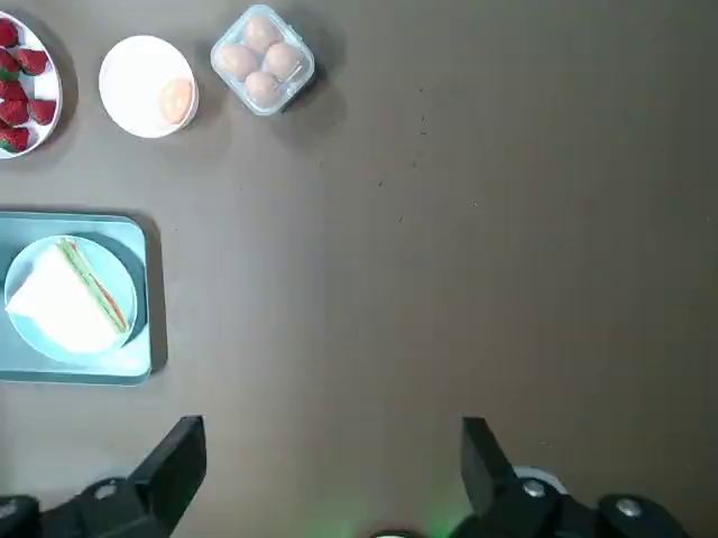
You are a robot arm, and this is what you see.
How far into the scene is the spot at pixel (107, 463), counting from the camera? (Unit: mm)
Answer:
678 millimeters or so.
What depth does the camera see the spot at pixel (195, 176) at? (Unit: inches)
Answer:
I'd estimate 23.3 inches.
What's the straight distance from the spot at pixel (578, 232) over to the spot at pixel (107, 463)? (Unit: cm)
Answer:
About 78.9 centimeters, straight-line.
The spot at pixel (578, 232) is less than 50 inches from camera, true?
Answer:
yep
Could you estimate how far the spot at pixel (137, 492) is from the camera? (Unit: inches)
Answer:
4.0 inches from the camera.
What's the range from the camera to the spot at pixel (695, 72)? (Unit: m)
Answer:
The spot at pixel (695, 72) sits about 0.554 meters away.
